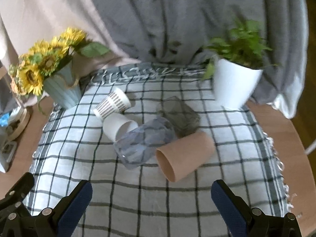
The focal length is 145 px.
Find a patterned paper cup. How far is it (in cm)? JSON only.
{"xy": [111, 105], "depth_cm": 37.0}
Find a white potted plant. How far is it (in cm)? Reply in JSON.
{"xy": [236, 86], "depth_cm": 31.4}
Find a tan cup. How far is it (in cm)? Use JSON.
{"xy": [184, 155], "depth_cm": 25.1}
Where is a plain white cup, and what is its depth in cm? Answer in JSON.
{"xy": [117, 127], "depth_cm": 30.2}
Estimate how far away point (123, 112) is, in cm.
42.0
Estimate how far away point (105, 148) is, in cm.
35.3
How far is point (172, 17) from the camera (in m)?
0.32
